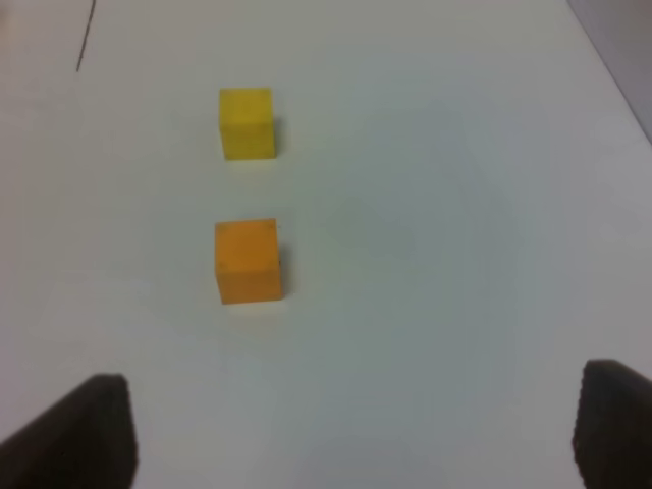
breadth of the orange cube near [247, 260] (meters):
0.039
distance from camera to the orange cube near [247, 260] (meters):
0.383
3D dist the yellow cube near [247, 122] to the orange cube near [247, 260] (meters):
0.127
